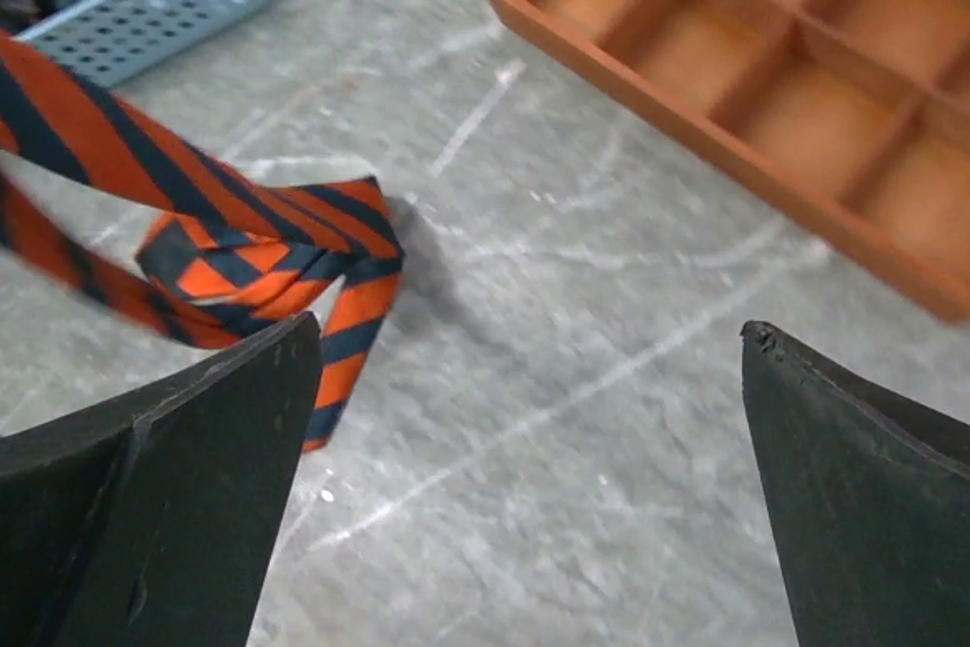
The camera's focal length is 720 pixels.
**How far is the wooden tray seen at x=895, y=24 from the end of the gripper fingers in m? Reply in plain English.**
About 0.39 m.

